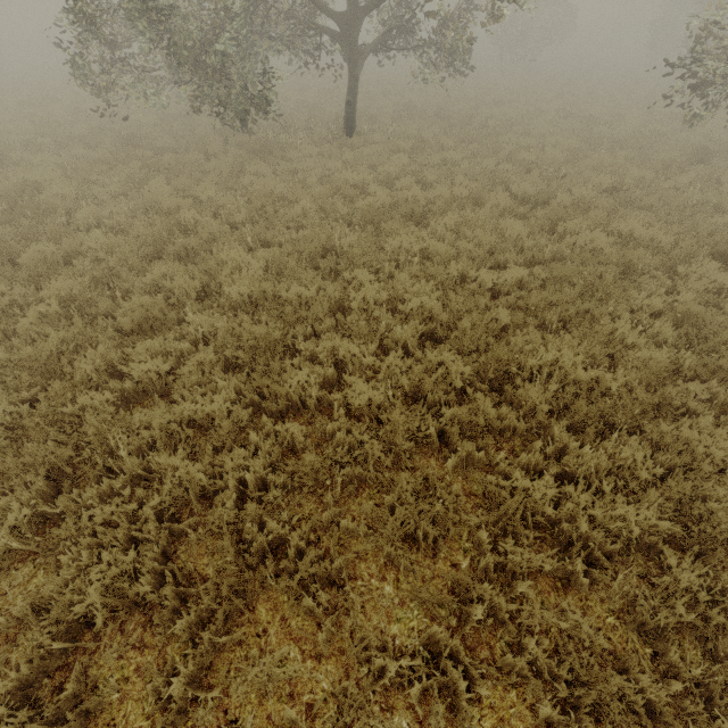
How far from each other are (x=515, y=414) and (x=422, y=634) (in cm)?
247

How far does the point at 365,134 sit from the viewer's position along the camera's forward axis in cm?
1441

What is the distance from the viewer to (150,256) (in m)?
7.04

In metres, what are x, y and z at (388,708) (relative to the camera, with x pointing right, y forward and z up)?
(0.18, 2.64, -2.49)

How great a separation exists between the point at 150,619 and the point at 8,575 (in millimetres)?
1441

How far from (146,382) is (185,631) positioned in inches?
115

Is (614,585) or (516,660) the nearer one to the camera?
(516,660)

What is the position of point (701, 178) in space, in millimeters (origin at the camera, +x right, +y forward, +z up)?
(9743, 10516, 5373)

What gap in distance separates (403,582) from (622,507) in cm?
205

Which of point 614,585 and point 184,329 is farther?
point 184,329

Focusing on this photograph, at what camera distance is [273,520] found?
11.9 feet

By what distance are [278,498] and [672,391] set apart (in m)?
4.84

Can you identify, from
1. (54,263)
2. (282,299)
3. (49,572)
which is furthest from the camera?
(54,263)

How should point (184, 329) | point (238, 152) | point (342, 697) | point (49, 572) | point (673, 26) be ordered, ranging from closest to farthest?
1. point (342, 697)
2. point (49, 572)
3. point (184, 329)
4. point (238, 152)
5. point (673, 26)

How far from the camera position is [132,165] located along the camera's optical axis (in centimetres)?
1035

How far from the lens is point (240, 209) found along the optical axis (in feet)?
27.8

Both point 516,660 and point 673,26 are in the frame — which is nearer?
point 516,660

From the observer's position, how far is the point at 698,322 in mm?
5418

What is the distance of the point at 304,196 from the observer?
863cm

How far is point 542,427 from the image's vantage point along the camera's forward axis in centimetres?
434

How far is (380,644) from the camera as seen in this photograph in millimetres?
2908

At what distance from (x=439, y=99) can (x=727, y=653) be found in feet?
79.6

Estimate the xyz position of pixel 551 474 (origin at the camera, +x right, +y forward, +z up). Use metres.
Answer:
(1.91, 3.72, -1.13)
